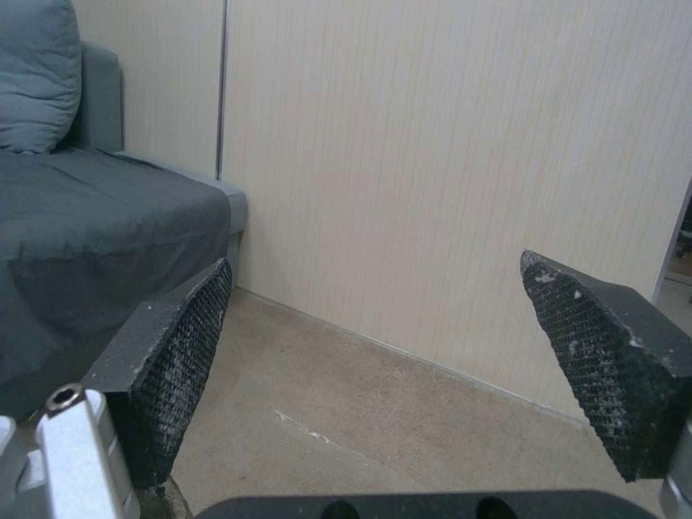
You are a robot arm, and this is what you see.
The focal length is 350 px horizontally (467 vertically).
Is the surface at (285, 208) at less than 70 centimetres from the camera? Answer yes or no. no
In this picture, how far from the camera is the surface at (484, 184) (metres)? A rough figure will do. Its depth is about 0.92 metres.
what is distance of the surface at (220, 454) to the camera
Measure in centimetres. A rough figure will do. About 68 centimetres from the camera.
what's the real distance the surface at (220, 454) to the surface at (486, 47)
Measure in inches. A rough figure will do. The distance is about 36 inches.
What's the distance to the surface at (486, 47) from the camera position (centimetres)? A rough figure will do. It's about 86 centimetres away.
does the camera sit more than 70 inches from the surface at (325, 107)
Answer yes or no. no
